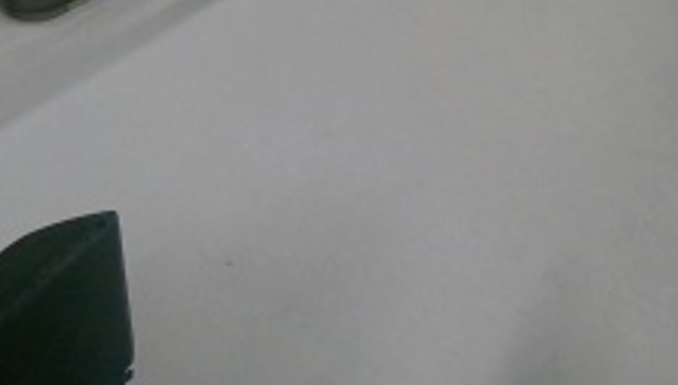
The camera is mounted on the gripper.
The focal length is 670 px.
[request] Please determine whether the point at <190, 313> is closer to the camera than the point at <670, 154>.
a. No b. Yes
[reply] b
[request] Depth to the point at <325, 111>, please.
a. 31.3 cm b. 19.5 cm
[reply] b
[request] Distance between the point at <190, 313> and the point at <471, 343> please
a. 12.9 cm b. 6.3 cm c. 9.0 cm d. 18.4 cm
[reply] b
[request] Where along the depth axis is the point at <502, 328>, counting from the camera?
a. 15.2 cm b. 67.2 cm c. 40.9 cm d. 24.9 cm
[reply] a
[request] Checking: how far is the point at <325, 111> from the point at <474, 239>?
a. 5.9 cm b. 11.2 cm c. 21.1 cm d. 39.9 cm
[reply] a
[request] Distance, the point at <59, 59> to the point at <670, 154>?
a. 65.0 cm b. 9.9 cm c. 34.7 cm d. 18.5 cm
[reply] d
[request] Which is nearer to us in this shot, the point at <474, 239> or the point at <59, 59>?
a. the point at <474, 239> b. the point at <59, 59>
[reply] a
